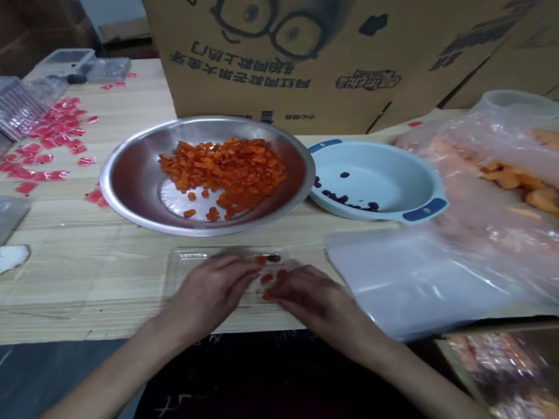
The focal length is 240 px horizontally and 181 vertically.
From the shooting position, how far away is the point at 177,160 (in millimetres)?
479

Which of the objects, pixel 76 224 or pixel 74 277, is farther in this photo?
pixel 76 224

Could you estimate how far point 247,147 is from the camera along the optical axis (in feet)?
1.612

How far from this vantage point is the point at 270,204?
45.1 centimetres

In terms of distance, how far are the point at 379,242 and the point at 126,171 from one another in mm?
485

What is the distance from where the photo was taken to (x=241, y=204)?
46.6 centimetres

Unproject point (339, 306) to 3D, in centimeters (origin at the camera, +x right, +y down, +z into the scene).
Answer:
(6.0, 13.9, 29.0)

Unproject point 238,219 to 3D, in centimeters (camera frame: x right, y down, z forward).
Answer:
(-7.8, 2.5, 44.2)

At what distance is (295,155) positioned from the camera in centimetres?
44.8

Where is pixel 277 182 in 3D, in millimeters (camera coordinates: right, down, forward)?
(-8, -71, 477)

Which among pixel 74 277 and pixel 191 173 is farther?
pixel 191 173

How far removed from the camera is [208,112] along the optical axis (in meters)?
0.500

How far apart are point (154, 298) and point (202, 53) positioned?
0.549 meters

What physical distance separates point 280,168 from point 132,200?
0.982 ft

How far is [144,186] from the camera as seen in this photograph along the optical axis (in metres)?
0.414

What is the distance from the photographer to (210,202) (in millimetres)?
463

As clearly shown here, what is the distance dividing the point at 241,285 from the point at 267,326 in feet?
0.424

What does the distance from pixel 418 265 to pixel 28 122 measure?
3.403 feet

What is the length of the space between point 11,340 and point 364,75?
80.8 centimetres

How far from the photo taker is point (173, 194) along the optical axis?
0.452 m
